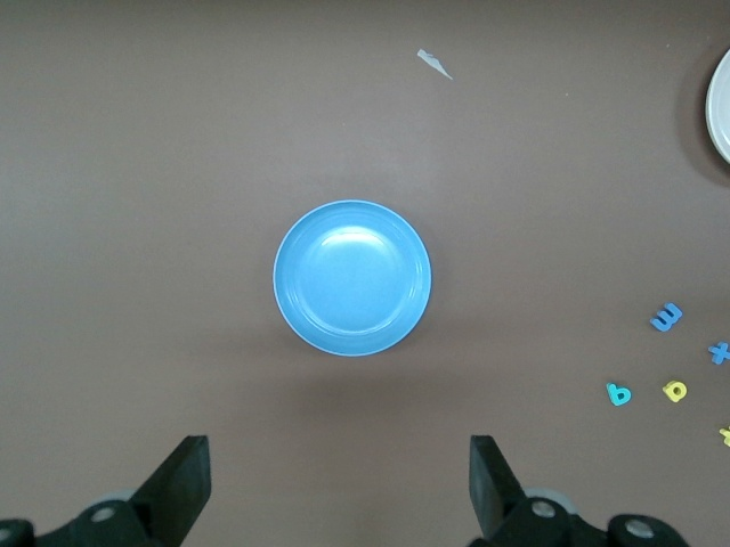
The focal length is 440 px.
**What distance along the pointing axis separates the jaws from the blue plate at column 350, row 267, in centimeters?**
41.0 centimeters

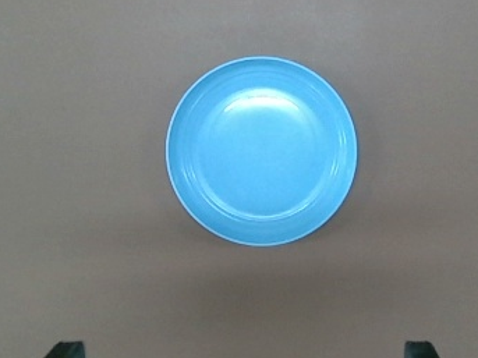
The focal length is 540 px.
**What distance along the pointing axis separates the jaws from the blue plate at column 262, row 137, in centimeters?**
41.4 centimeters

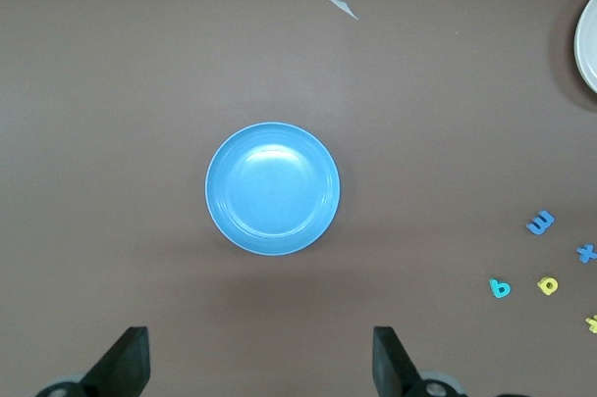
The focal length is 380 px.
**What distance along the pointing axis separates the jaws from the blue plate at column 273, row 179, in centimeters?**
41.6 centimeters

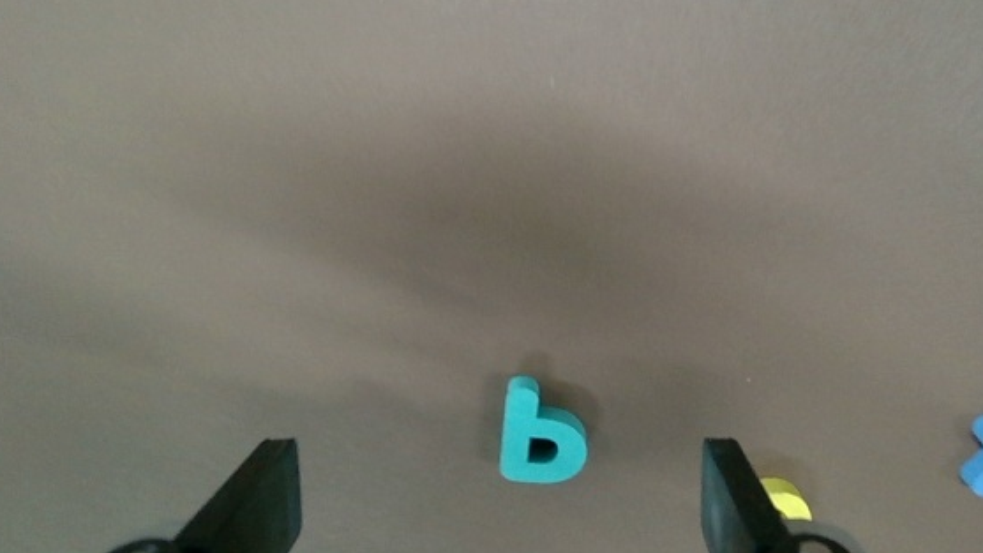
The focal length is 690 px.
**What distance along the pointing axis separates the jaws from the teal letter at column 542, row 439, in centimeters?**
4.5 centimeters

